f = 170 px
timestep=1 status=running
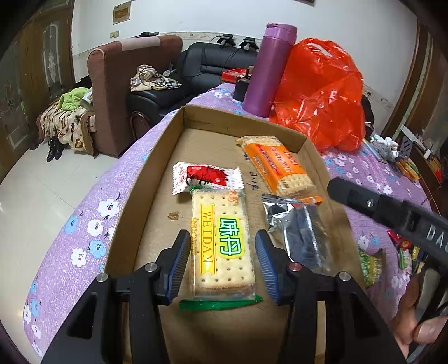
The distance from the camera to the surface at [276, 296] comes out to 6.3 cm.
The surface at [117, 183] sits 16.8 cm from the camera.
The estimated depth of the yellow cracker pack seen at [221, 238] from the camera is 12.9 cm.
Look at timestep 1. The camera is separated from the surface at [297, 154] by 27.1 cm.
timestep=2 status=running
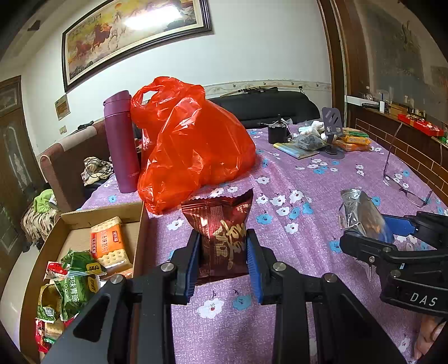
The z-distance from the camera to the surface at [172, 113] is 26.8 cm.
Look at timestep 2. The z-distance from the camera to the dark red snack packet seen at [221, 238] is 10.1 cm.
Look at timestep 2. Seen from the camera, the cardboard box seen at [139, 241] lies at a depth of 18.9 cm.
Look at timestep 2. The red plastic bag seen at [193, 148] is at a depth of 28.2 cm.
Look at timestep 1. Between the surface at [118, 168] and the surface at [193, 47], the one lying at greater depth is the surface at [193, 47].
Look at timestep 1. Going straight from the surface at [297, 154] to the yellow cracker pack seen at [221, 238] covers 21.3 cm.
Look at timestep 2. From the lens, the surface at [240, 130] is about 33.4 cm away.
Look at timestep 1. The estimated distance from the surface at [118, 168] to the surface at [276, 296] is 20.7 cm.
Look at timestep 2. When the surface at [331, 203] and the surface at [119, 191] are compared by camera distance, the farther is the surface at [119, 191].
